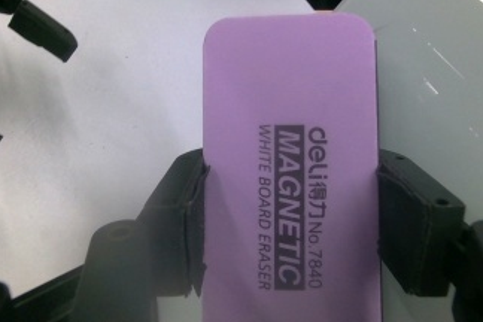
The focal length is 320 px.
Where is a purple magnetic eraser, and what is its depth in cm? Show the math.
Location: (292, 261)
Edges: (210, 172), (374, 172)
Size in pixels = 374 - 210 = 164 px
Physical size: about 4.5 cm
Distance = focal length * physical size / size in pixels = 320 * 4.5 / 164 = 8.8 cm
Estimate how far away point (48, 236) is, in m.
0.209
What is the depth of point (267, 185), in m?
0.089
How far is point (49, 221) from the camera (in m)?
0.214
